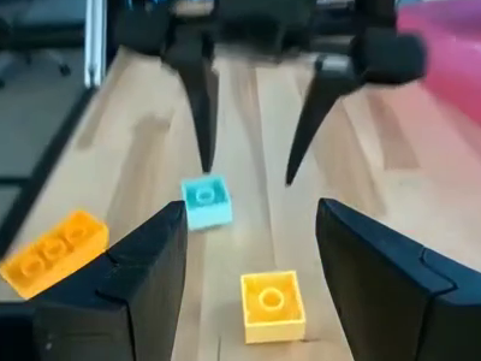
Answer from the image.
1. How much is the width of the small yellow block?
0.032 m
2. From where this photo was taken, how far away is the small yellow block?
0.217 m
